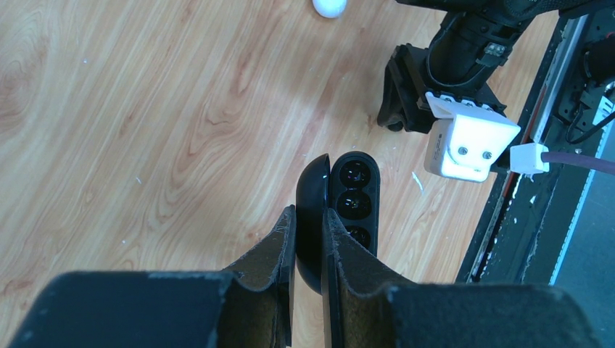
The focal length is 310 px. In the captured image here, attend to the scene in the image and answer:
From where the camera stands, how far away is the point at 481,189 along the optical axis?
0.432 meters

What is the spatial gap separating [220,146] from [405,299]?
33.0 centimetres

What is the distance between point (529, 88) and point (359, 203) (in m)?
0.442

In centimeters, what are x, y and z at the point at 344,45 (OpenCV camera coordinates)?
(3.8, -15.8, 37.4)

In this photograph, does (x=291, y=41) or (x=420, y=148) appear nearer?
(x=291, y=41)

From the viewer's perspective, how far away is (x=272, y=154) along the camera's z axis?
0.356m

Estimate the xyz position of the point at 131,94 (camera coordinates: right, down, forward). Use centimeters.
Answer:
(-18.5, -8.4, 31.7)

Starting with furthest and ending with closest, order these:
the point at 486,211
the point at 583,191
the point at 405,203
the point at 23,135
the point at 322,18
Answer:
1. the point at 583,191
2. the point at 486,211
3. the point at 405,203
4. the point at 322,18
5. the point at 23,135

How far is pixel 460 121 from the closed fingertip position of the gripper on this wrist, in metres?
0.131

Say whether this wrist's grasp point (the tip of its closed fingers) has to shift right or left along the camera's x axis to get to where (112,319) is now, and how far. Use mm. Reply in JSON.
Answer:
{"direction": "left", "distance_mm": 19}

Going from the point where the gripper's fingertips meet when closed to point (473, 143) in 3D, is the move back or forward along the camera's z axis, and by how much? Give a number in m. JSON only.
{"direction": "forward", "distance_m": 0.067}

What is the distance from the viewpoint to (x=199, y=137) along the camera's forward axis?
33.5cm

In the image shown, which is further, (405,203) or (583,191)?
(583,191)

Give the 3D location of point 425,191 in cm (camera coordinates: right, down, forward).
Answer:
(14.6, 1.8, 40.9)

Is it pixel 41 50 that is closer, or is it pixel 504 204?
pixel 41 50

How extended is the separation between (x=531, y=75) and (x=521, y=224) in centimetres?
21.6

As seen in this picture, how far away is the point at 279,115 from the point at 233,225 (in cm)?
13.4

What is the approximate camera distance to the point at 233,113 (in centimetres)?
34.3

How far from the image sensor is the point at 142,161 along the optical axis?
12.65 inches

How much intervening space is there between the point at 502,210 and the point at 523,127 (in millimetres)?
125

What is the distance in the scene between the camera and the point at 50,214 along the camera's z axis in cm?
30.1

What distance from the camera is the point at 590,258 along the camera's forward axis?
487mm

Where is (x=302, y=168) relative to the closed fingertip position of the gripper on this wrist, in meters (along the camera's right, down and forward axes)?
(-0.011, -0.027, 0.216)

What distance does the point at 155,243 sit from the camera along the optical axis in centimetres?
32.7

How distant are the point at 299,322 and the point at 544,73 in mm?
495

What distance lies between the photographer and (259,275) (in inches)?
2.94

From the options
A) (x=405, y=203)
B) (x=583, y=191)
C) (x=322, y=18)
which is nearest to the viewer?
(x=322, y=18)
